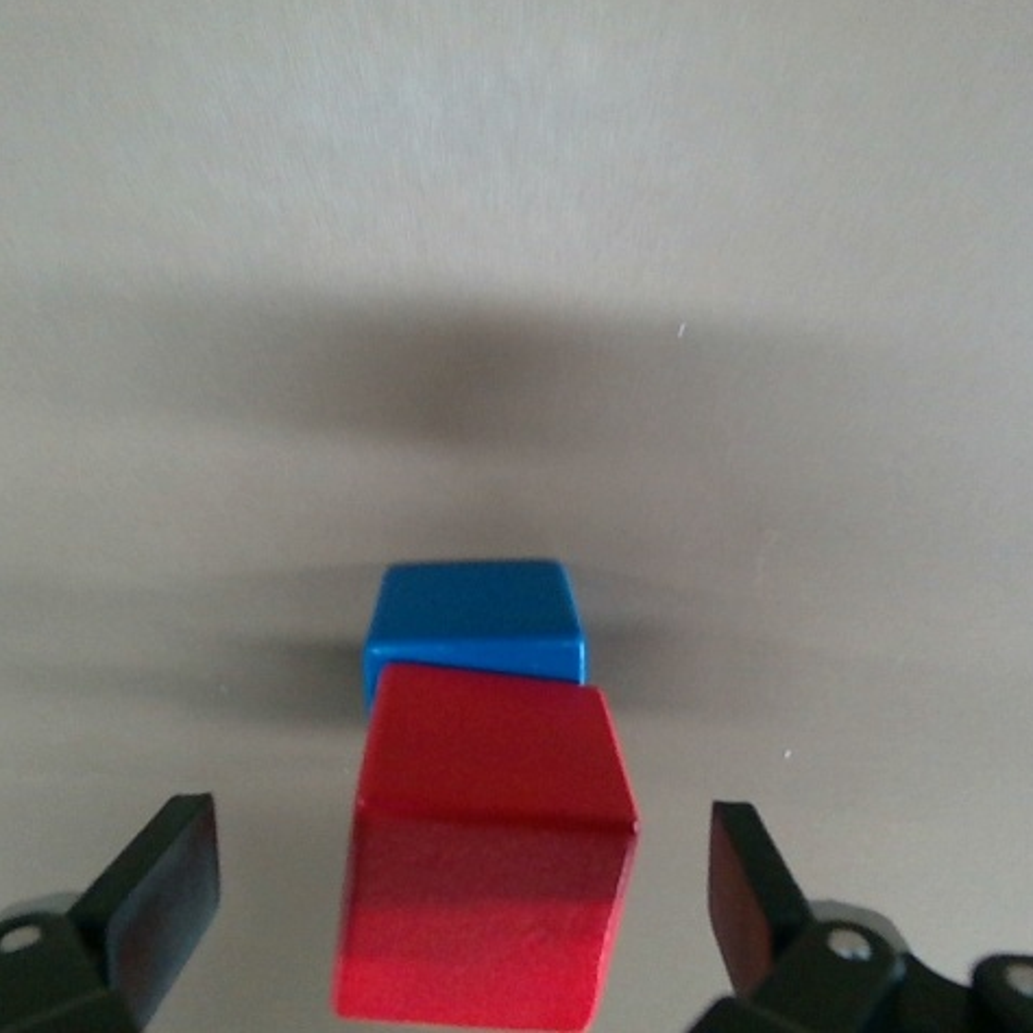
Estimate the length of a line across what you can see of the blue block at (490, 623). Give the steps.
Physical size ~ 4.9 cm
Opposite edges: (366, 638), (576, 614)
Size in the image = sqrt((576 - 366)**2 + (638 - 614)**2) = 211 px
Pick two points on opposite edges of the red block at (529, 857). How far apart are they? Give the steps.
Physical size ~ 4.7 cm
Opposite edges: (353, 837), (626, 869)
Size in the image = sqrt((626 - 353)**2 + (869 - 837)**2) = 275 px
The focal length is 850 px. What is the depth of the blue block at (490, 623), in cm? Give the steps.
Depth = focal length * physical size / size in the image = 850 * 4.9 / 211 = 19.7 cm
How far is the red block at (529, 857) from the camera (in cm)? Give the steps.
Depth = focal length * physical size / size in the image = 850 * 4.7 / 275 = 14.5 cm
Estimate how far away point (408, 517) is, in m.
0.23
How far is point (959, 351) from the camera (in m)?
0.22
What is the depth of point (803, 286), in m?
0.21
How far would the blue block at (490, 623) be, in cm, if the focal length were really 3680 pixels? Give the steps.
Depth = focal length * physical size / size in the image = 3680 * 4.9 / 211 = 85.5 cm
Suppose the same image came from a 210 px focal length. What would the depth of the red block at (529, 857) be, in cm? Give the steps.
Depth = focal length * physical size / size in the image = 210 * 4.7 / 275 = 3.6 cm
